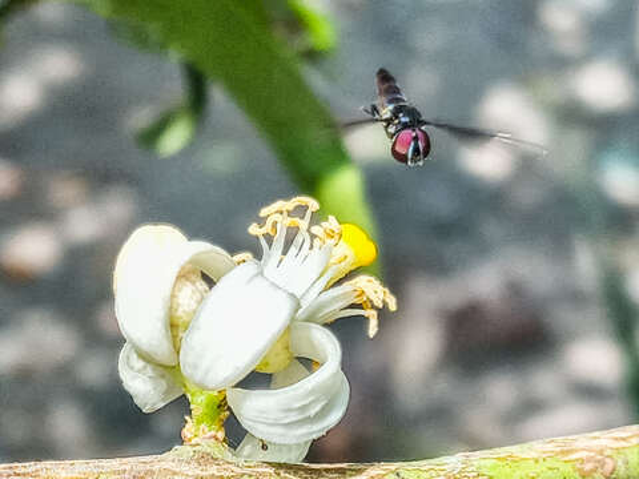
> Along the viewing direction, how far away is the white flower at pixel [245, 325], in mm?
Depth: 121 mm.
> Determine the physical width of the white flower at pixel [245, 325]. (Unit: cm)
Just about 2 cm.
